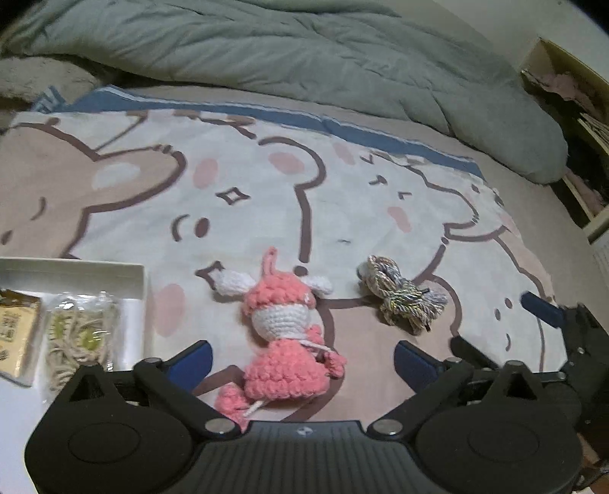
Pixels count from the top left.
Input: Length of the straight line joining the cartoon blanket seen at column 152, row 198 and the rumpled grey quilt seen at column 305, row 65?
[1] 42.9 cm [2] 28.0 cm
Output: [1]
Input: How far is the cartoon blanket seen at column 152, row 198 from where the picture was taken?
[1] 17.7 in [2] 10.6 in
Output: [2]
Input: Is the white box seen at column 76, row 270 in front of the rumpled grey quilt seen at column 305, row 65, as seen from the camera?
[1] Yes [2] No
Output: [1]
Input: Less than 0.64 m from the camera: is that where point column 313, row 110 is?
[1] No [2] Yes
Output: [2]
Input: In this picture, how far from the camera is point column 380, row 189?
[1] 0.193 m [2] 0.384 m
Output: [2]
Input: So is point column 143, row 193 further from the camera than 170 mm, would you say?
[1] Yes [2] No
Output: [1]
